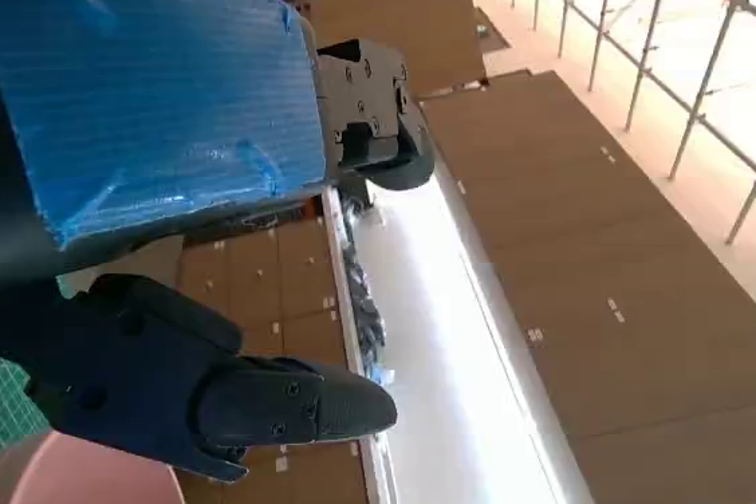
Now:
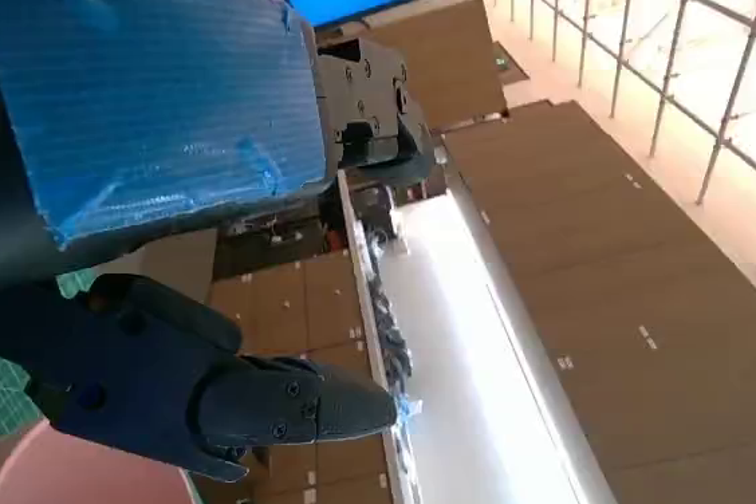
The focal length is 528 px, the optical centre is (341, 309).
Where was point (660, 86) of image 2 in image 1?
[638, 59]
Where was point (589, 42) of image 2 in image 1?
[570, 10]
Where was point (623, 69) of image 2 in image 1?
[604, 40]
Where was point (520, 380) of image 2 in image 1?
[491, 350]
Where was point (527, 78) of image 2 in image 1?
[507, 46]
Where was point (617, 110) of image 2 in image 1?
[595, 82]
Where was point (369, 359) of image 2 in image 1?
[342, 329]
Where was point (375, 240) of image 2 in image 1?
[351, 208]
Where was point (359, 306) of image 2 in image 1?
[333, 275]
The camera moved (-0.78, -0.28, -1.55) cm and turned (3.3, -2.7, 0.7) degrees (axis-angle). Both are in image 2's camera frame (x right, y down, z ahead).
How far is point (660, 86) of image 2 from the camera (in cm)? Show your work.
Match in image 1: (638, 59)
Lens distortion: small
Corrected for the turn = (638, 59) rotated by (-3.3, 2.7, -0.7) degrees = (661, 85)
Shift in x = 661 − 660 = 1 px, too small to triangulate
Depth by eye ≈ 301.0 cm
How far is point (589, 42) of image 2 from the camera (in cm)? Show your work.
Match in image 1: (570, 10)
Lens distortion: small
Corrected for the turn = (570, 10) rotated by (-3.3, 2.7, -0.7) degrees = (589, 40)
Shift in y = 40 − 42 = -2 px, too small to triangulate
Depth by eye ≈ 355.3 cm
